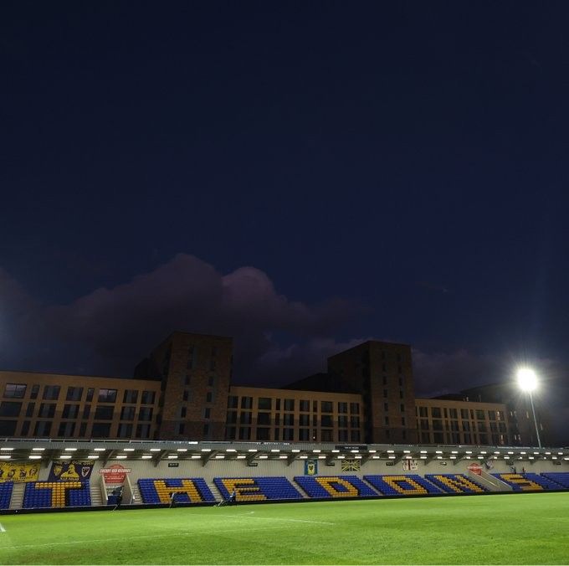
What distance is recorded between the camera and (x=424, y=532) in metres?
16.0

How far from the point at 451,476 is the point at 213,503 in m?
34.3

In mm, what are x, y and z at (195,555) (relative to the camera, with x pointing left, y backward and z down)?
(2514, -12141, 7683)

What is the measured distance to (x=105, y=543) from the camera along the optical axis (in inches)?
583

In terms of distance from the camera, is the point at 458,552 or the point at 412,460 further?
the point at 412,460

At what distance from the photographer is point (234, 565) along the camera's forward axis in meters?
10.6

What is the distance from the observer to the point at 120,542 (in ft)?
49.0

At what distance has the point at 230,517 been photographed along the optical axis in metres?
26.2

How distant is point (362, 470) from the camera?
54938mm

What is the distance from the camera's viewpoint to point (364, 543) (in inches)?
530

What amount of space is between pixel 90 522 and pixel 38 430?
66.5 meters

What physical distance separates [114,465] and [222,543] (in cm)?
3419

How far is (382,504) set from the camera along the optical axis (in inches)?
1448

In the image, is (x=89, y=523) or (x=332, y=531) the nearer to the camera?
(x=332, y=531)

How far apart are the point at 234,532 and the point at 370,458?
141 ft

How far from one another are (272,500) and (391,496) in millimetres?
14538

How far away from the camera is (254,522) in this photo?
72.4ft

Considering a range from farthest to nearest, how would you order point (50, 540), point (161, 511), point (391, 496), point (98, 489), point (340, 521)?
1. point (391, 496)
2. point (98, 489)
3. point (161, 511)
4. point (340, 521)
5. point (50, 540)

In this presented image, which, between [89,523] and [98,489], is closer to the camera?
[89,523]

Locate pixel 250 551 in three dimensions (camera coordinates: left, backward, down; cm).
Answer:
(99, -1262, 787)

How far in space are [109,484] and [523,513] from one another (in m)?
36.4

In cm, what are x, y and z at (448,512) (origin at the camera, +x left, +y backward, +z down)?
(-945, -2488, 1327)

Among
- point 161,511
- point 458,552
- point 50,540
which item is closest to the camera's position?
point 458,552
